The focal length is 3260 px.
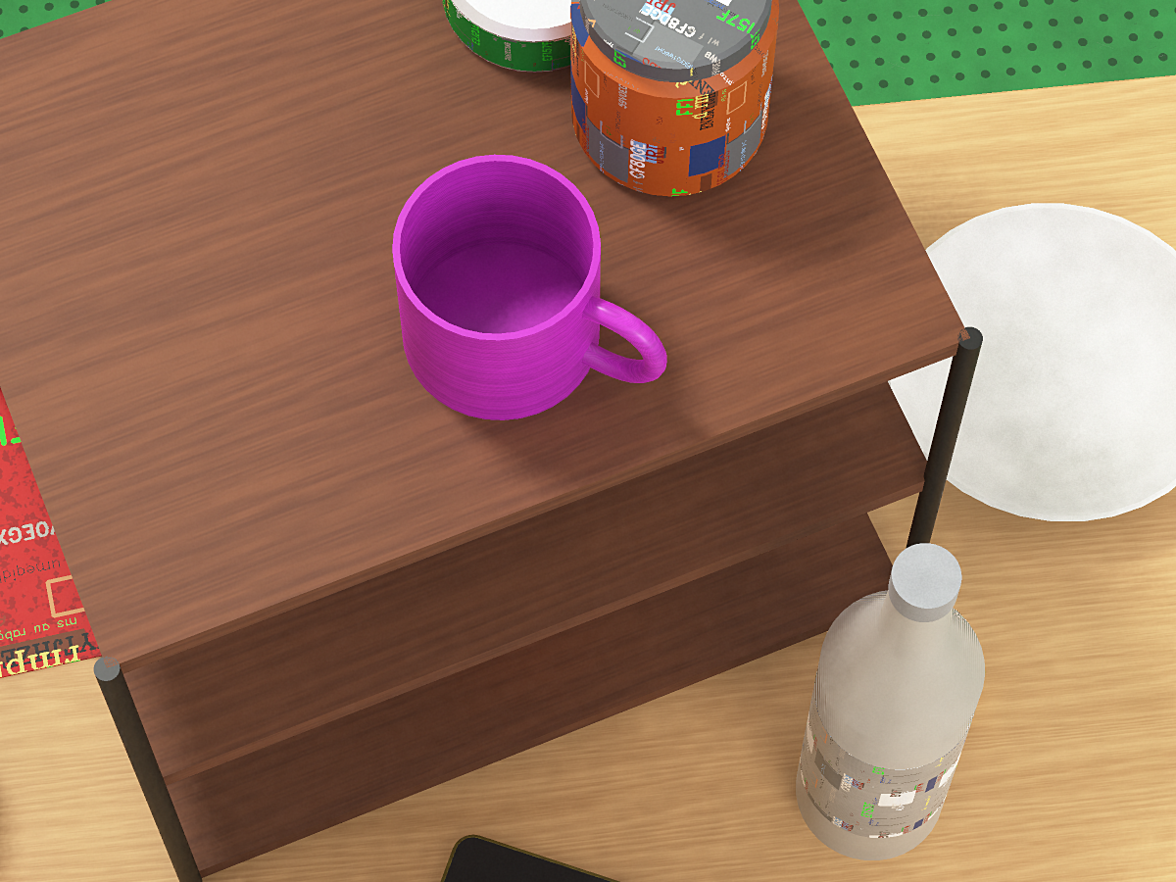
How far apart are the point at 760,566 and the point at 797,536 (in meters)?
0.152

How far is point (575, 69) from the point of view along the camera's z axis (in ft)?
4.572

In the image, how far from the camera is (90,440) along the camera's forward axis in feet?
4.572

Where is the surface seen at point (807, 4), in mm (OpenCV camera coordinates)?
(190, -378, 2823)

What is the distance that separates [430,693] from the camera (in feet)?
5.489

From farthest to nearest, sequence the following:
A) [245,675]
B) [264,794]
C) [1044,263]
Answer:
1. [1044,263]
2. [264,794]
3. [245,675]

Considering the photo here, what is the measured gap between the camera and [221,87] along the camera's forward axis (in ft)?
4.800

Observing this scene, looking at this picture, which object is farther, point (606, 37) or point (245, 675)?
point (245, 675)

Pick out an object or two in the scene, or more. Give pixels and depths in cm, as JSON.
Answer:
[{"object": "mug", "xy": [507, 278], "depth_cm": 142.0}, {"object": "bowl", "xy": [1057, 363], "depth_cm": 175.8}]

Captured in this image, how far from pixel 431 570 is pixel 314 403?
0.161m

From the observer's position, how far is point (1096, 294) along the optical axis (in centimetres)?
177.1

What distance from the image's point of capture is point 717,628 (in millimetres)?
1688

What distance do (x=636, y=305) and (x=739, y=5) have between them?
14.6cm

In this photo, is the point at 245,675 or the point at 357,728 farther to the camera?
the point at 357,728

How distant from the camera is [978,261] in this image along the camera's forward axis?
1767 millimetres

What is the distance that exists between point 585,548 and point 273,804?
23.4cm

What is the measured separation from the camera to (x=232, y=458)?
1390mm

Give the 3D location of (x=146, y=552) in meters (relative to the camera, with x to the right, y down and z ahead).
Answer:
(-0.186, 0.047, 1.373)
